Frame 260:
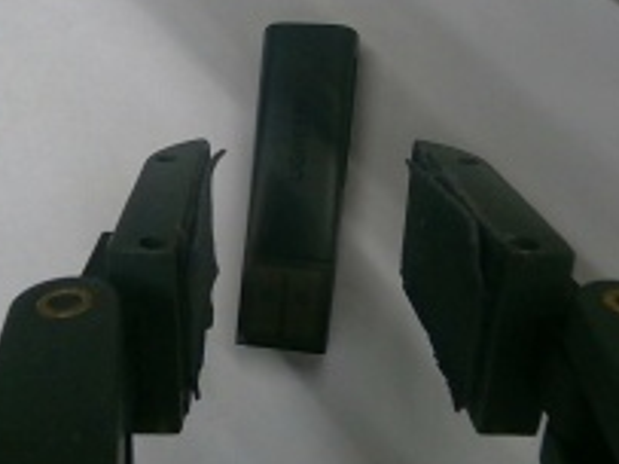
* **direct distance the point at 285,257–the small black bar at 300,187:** 1.3 cm
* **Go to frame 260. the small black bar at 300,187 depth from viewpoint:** 11.9 cm
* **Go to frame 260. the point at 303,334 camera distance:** 11.7 cm
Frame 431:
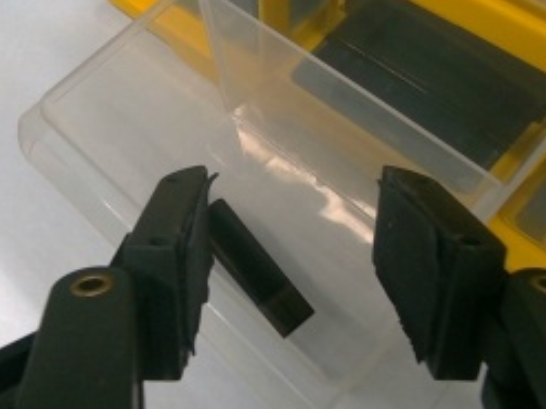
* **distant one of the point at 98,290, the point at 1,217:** The point at 1,217
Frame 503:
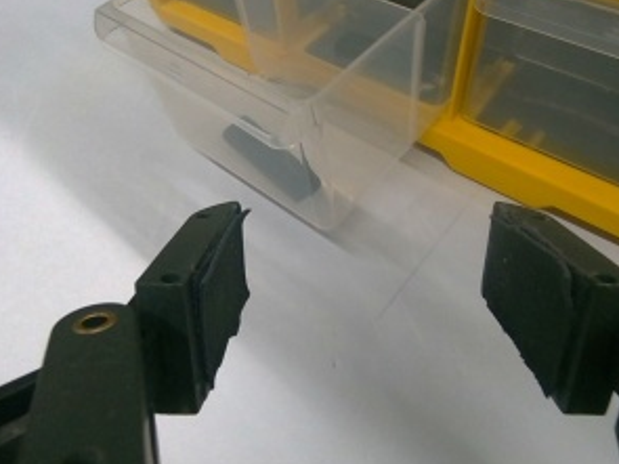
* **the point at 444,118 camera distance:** 24.4 cm
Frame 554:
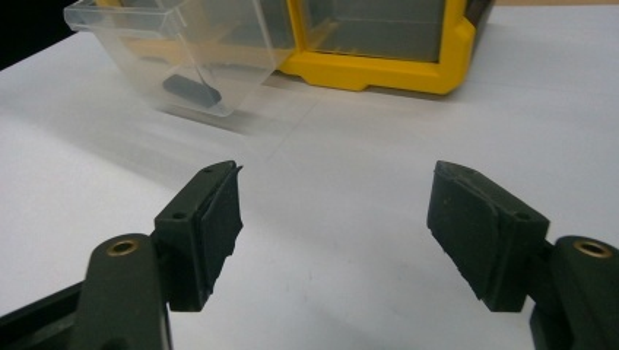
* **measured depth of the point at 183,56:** 20.0 cm
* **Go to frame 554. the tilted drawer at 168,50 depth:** 20.6 cm
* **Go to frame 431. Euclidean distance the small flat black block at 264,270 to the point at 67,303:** 14.4 cm
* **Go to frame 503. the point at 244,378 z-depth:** 20.2 cm
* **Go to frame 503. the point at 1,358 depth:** 21.9 cm
